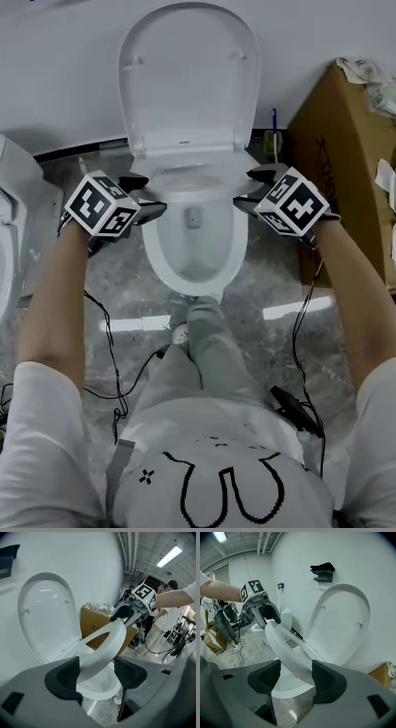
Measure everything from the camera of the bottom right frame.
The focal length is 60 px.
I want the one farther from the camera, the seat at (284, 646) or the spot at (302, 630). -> It's the spot at (302, 630).
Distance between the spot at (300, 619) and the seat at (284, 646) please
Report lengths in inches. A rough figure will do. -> Around 37 in, point to point.
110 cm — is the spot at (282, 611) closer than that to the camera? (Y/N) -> Y
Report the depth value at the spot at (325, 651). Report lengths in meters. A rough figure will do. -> It's roughly 0.43 m from the lens.
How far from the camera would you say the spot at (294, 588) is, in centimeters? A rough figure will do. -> Somewhere near 87 cm.
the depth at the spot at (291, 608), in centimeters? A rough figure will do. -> About 116 cm.
